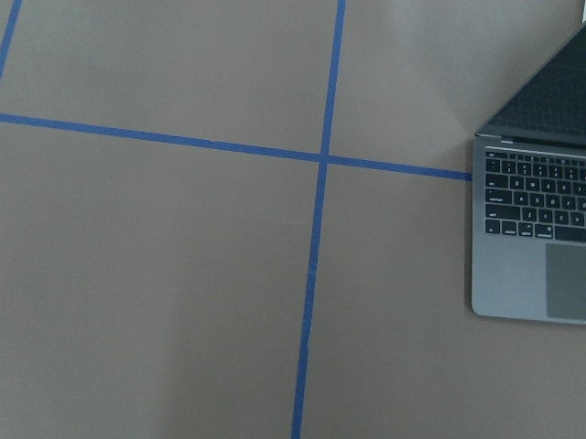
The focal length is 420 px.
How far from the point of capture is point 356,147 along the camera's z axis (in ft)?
1.623

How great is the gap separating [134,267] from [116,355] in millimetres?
95

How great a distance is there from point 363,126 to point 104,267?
33.5cm

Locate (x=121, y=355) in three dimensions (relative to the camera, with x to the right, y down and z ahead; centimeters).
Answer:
(-18.4, 14.4, 45.6)

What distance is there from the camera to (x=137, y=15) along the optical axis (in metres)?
0.517

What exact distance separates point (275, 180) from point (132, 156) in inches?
6.56

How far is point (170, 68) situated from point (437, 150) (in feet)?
1.081

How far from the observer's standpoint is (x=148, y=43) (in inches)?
20.12

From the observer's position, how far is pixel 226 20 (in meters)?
0.517

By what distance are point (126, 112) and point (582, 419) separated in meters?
0.611

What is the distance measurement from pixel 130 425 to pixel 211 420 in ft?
0.282

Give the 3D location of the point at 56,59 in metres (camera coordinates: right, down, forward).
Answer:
(-0.283, -0.193, 0.506)

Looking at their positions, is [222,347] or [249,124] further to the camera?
[249,124]

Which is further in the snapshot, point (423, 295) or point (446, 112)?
point (446, 112)

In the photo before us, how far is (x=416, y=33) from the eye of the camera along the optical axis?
518mm

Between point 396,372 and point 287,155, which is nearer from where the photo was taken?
point 396,372

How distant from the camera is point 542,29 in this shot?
52.2 cm

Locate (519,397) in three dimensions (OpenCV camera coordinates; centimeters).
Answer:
(24.3, 18.9, 45.5)

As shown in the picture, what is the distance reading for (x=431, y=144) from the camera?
0.497 m

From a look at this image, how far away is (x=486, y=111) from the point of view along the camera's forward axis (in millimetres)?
504

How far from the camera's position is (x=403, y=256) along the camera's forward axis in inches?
18.73
